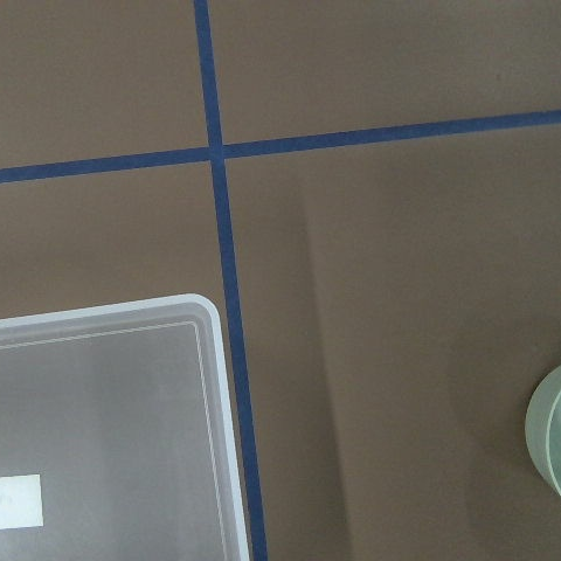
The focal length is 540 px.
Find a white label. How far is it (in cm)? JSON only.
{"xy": [9, 501], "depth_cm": 37.1}
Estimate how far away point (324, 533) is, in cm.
37.1
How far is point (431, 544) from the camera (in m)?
0.371
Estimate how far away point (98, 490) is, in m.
0.372
